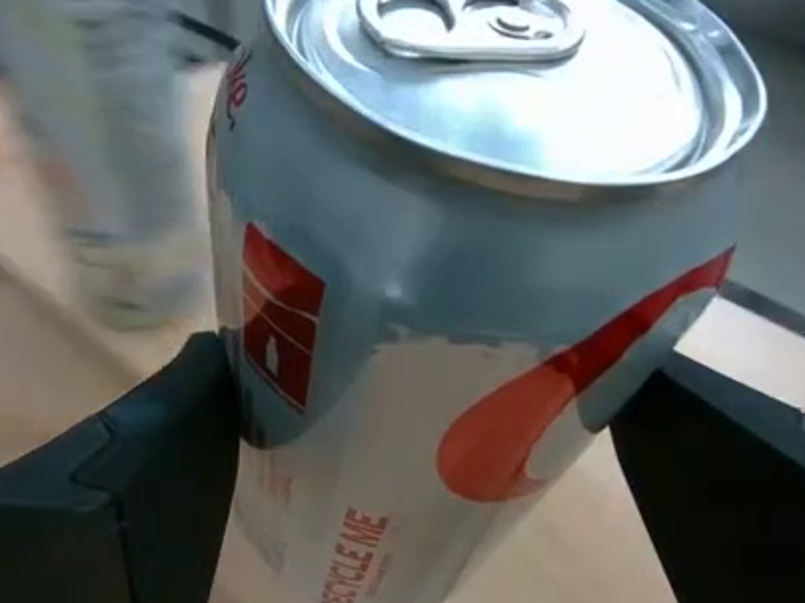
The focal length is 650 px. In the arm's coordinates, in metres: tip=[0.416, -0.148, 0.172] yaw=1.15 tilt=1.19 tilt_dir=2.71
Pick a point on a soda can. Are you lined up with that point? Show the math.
Soda can: at (494, 100)
Spot straight below the gripper: (445, 367)
Offset right in the picture ≈ 0.000 m
Offset up in the picture ≈ -0.010 m, ignoring height (the point only appears above the landing spot because of the viewpoint)
Picture right, in the arm's axes = (cos(yaw), sin(yaw)) = (cos(1.15), sin(1.15)) = (0.408, 0.913)
Picture up, in the arm's axes = (-sin(yaw), cos(yaw)) = (-0.913, 0.408)
Move = offset right · picture right + offset up · picture up = 0.000 · (0.408, 0.913) + (-0.010) · (-0.913, 0.408) = (0.009, -0.004) m
Goal = tip + move = (0.416, -0.148) + (0.009, -0.004) = (0.425, -0.152) m
Length of the move = √(0.009² + (-0.004)²) = 0.010 m
Lined up (within 0.02 m)? 0.010 < 0.02, so yes
